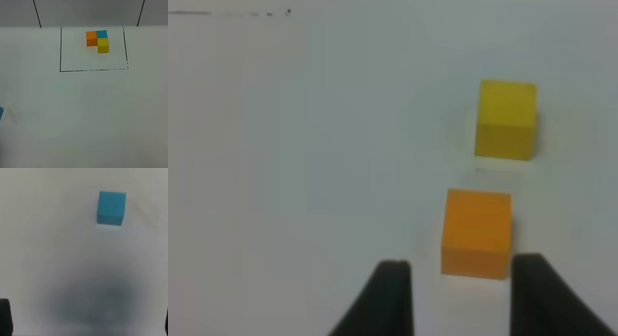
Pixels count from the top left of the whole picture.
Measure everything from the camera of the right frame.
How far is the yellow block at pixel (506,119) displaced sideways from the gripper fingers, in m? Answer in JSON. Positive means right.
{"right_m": 0.055}
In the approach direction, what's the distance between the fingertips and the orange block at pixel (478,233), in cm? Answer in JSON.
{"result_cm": 21.2}
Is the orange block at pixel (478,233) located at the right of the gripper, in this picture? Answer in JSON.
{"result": true}
